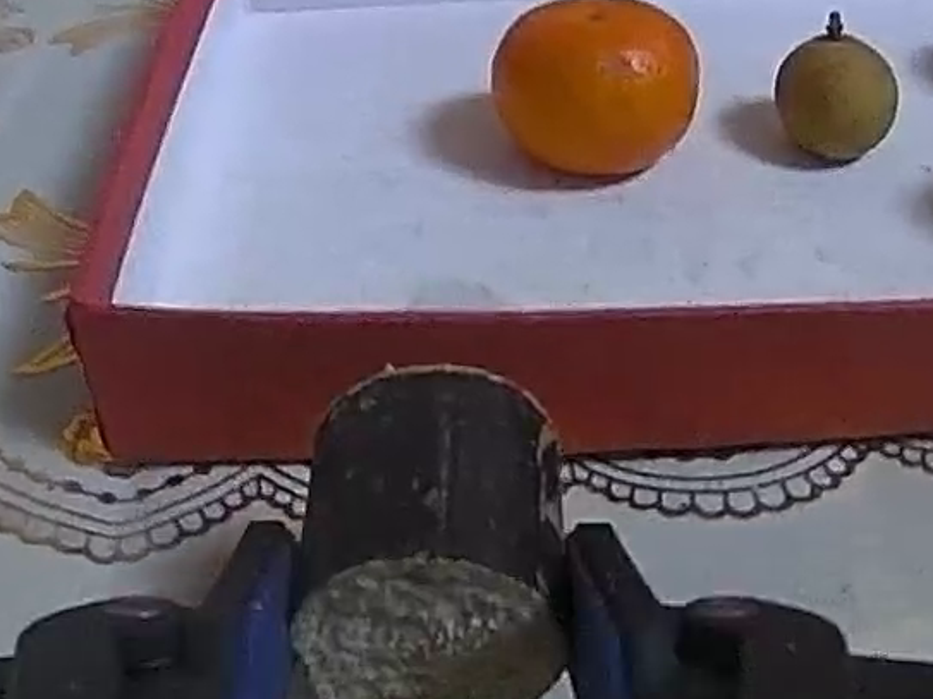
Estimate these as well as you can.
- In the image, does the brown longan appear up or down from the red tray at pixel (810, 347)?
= up
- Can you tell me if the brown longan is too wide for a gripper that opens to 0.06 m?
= Nope.
